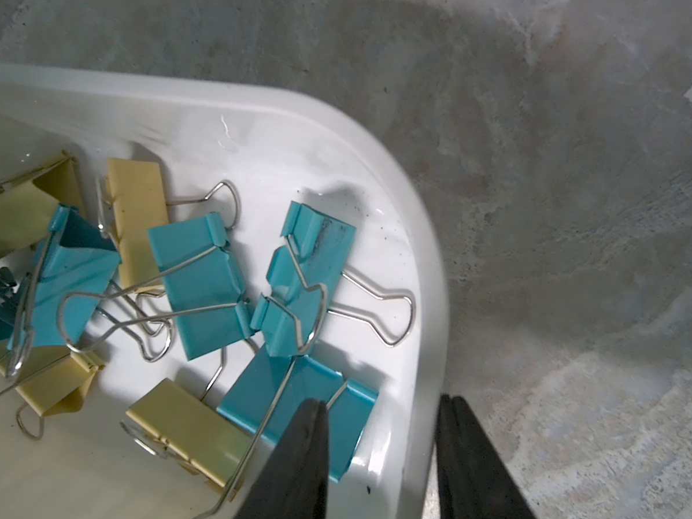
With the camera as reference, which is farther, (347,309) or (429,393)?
(347,309)

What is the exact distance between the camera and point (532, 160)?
14.2cm

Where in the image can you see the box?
[432, 300]

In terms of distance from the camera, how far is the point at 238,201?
0.572ft

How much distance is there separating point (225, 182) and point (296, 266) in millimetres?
50

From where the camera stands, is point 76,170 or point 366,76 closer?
point 366,76

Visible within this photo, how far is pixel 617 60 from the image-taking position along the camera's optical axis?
0.136 m

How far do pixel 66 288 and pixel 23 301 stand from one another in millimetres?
17

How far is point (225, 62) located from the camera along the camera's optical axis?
18.0 cm

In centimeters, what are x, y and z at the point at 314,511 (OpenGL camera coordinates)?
(-0.6, -4.3, -7.2)

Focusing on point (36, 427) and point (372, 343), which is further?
point (36, 427)

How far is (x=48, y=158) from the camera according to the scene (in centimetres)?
20.0

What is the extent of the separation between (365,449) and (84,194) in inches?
6.69

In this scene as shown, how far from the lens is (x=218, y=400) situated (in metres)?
0.178

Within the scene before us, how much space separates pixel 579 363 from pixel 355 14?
0.511ft

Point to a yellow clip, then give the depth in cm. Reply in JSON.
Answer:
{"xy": [4, 220], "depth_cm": 18.3}

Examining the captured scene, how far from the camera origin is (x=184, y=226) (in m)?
0.171

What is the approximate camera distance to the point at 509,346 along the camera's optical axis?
5.63 inches

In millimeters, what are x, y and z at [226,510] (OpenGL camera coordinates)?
(-50, -99, -168)
